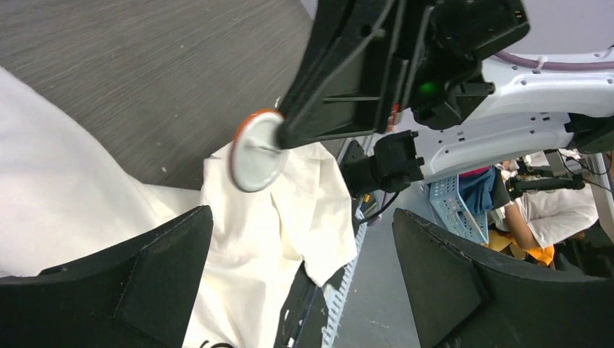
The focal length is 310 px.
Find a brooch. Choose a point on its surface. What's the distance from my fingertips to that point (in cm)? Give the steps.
Where the fingertips would meet: pixel (300, 213), depth ~ 14.9 cm
Brooch: pixel (255, 151), depth ~ 15.4 cm
Ahead = object depth - fingertip depth = 15.4 - 14.9 = 0.5 cm
Right of the fingertips ~ -2.2 cm
Down from the fingertips ~ -3.0 cm
Straight-line distance = sqrt(ahead**2 + right**2 + down**2) = sqrt(0.5**2 + (-2.2)**2 + (-3.0)**2) = 3.8 cm
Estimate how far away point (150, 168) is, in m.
0.327
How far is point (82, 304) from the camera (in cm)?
6.3
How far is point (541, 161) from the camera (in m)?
1.263
